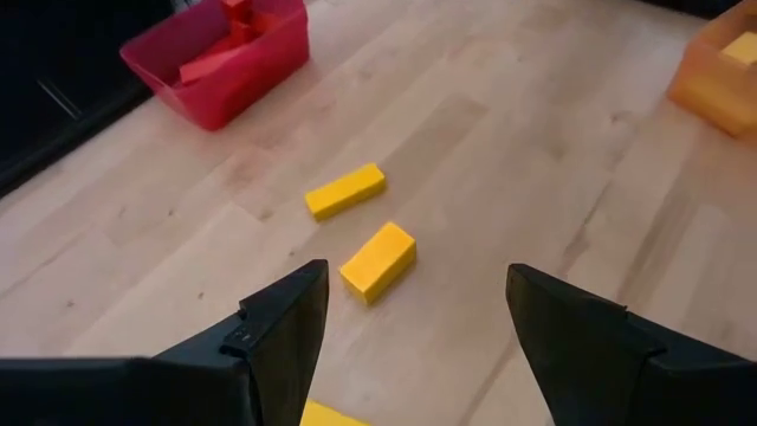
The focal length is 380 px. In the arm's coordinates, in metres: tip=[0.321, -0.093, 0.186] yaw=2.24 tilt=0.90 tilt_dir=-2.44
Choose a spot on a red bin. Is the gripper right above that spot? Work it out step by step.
Red bin: at (208, 101)
Where the gripper would land: (407, 384)
Offset right in the image ≈ -0.200 m
Offset up in the image ≈ 0.271 m
Image right, in the arm's axes = (cos(yaw), sin(yaw)) = (cos(2.24), sin(2.24)) = (-0.620, 0.784)
Image up, in the arm's axes = (-sin(yaw), cos(yaw)) = (-0.784, -0.620)
Move = offset right × image right + offset up × image up = -0.200 × (-0.620, 0.784) + 0.271 × (-0.784, -0.620) = (-0.088, -0.325) m
Goal = tip + move = (0.321, -0.093) + (-0.088, -0.325) = (0.233, -0.418) m
Distance to move = √((-0.088)² + (-0.325)²) = 0.337 m
Lined up (within 0.02 m)? 0.337 ≥ 0.02, so no
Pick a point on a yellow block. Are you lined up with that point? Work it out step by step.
Yellow block: at (385, 256)
Where the gripper would land: (407, 384)
Offset right in the image ≈ -0.015 m
Offset up in the image ≈ 0.090 m
Image right, in the arm's axes = (cos(yaw), sin(yaw)) = (cos(2.24), sin(2.24)) = (-0.620, 0.784)
Image up, in the arm's axes = (-sin(yaw), cos(yaw)) = (-0.784, -0.620)
Move = offset right × image right + offset up × image up = -0.015 × (-0.620, 0.784) + 0.090 × (-0.784, -0.620) = (-0.061, -0.068) m
Goal = tip + move = (0.321, -0.093) + (-0.061, -0.068) = (0.260, -0.161) m
Distance to move = √((-0.061)² + (-0.068)²) = 0.091 m
Lined up (within 0.02 m)? 0.091 ≥ 0.02, so no
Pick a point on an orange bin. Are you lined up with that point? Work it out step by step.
Orange bin: at (713, 86)
Where the gripper would land: (407, 384)
Offset right in the image ≈ 0.298 m
Offset up in the image ≈ 0.253 m
Image right, in the arm's axes = (cos(yaw), sin(yaw)) = (cos(2.24), sin(2.24)) = (-0.620, 0.784)
Image up, in the arm's axes = (-sin(yaw), cos(yaw)) = (-0.784, -0.620)
Move = offset right × image right + offset up × image up = 0.298 × (-0.620, 0.784) + 0.253 × (-0.784, -0.620) = (-0.383, 0.077) m
Goal = tip + move = (0.321, -0.093) + (-0.383, 0.077) = (-0.062, -0.016) m
Distance to move = √((-0.383)² + 0.077²) = 0.391 m
Lined up (within 0.02 m)? 0.391 ≥ 0.02, so no
